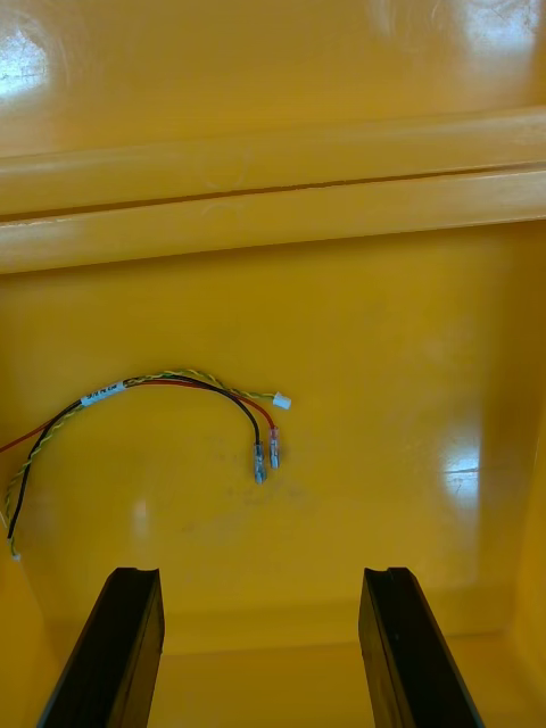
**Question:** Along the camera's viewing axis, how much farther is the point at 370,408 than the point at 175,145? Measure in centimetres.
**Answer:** ~10.4 cm

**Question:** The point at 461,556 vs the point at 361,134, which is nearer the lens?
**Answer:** The point at 361,134

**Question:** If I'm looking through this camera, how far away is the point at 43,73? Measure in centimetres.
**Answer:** ~17.4 cm

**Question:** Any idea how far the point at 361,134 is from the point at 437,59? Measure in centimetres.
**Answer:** ~8.1 cm

